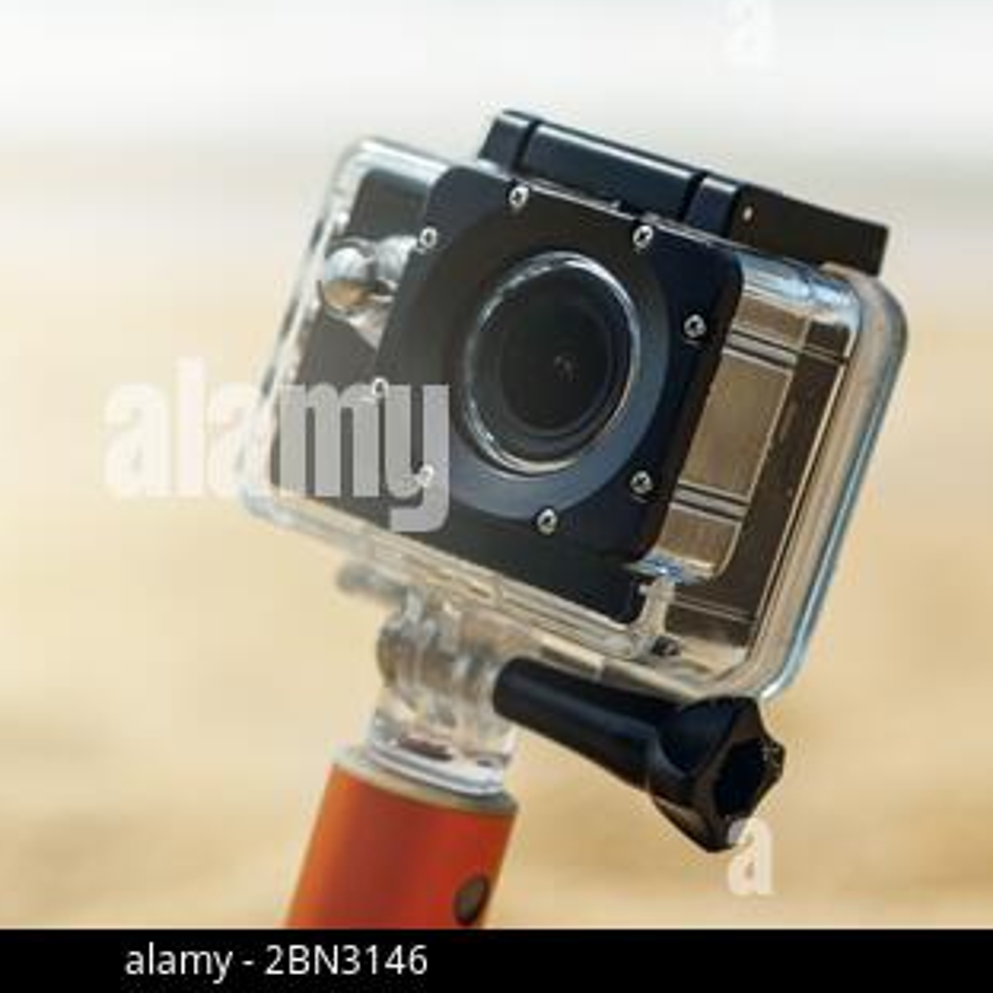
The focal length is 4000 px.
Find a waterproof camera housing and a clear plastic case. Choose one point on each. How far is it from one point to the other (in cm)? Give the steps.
Waterproof camera housing: at (584, 399), depth ≈ 46.6 cm
Clear plastic case: at (720, 498), depth ≈ 45.6 cm
Offset in the image plane ≈ 1.9 cm
Depth offset = 46.6 - 45.6 = 1.0 cm
Total distance = √(offset in the image plane² + depth offset²) = √(1.9² + 1.0²) = 2.1 cm
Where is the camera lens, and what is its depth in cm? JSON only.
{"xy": [545, 361], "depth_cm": 46.9}
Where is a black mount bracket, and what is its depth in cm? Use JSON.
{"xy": [654, 743], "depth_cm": 45.8}
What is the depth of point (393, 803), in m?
0.479
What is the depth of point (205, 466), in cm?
52.0
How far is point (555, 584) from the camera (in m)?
0.465
